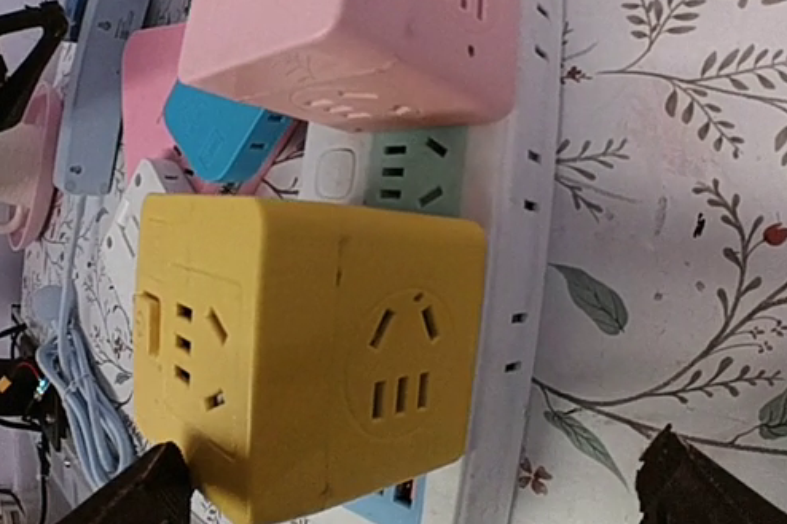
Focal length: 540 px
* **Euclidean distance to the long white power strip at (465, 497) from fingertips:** 3.8 centimetres
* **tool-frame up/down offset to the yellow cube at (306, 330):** 3.1 centimetres up
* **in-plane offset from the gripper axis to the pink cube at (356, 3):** 1.0 centimetres left; 8.0 centimetres up
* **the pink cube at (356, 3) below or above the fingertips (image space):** above
